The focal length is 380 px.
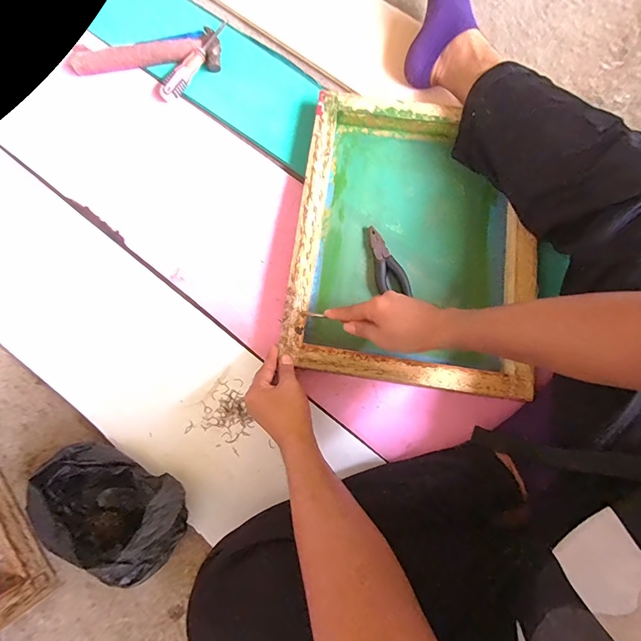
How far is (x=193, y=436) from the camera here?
56.6 centimetres

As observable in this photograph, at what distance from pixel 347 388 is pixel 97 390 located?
37.9 cm

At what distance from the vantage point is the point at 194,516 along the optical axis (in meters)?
0.541

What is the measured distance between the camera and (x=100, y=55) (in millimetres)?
663

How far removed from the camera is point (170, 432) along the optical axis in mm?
566

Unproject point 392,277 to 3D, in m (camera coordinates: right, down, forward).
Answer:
(0.114, -0.069, 0.605)

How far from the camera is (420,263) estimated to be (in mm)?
624

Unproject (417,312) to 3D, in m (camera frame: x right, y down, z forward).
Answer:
(0.120, -0.011, 0.473)

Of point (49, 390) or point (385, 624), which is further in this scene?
point (49, 390)

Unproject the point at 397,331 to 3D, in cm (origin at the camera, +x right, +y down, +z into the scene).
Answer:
(9.6, 1.4, 47.9)

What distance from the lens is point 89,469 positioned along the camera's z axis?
522mm

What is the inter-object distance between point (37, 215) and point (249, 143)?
0.372m

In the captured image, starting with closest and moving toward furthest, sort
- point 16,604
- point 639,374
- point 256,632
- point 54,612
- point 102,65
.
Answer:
point 639,374
point 256,632
point 16,604
point 54,612
point 102,65

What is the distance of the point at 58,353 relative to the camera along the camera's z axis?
0.591m

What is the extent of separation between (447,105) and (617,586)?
0.670 metres

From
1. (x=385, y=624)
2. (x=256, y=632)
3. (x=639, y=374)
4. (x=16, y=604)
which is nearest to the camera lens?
(x=385, y=624)

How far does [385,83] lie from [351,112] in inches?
3.79

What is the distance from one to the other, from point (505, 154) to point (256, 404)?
52.8 cm

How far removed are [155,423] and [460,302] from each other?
504mm

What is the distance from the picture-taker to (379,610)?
30.1 centimetres

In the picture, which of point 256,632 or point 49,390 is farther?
point 49,390

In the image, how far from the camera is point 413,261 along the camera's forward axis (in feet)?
2.053

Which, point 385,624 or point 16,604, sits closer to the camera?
point 385,624
